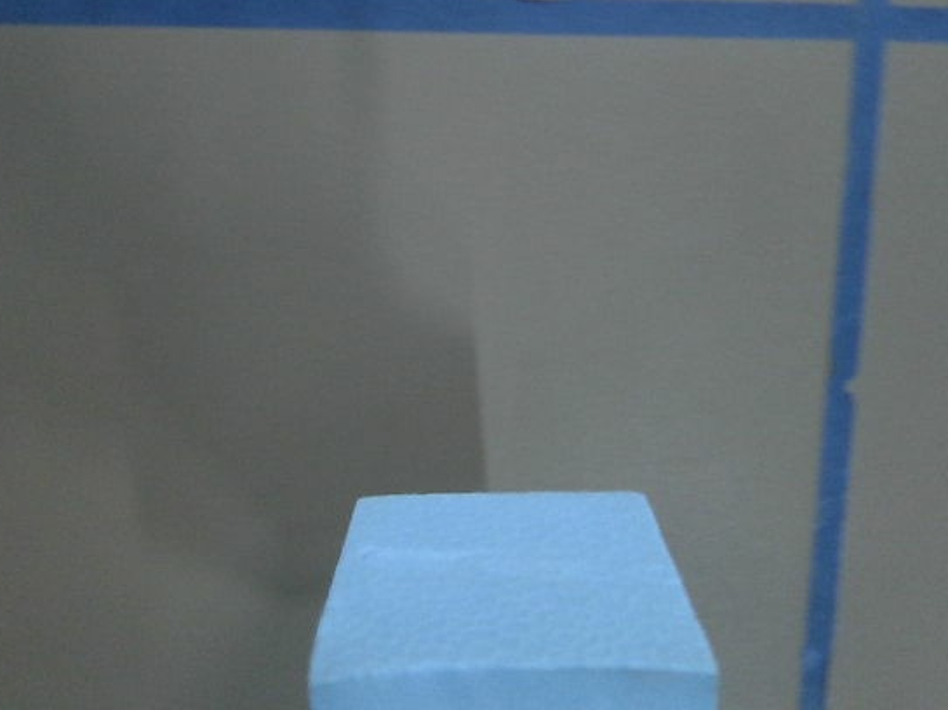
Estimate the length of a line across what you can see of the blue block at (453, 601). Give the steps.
Actual span: about 5.9 cm
Endpoints: (327, 601), (687, 601)
Apparent span = 687 - 327 = 360 px
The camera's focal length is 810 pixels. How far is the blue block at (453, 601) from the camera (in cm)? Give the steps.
Depth = focal length * actual span / apparent span = 810 * 5.9 / 360 = 13.3 cm
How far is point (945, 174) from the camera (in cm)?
24.8
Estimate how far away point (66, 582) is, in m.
0.225
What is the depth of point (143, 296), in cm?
21.8
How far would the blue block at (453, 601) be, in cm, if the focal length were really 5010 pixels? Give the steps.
Depth = focal length * actual span / apparent span = 5010 * 5.9 / 360 = 82.1 cm
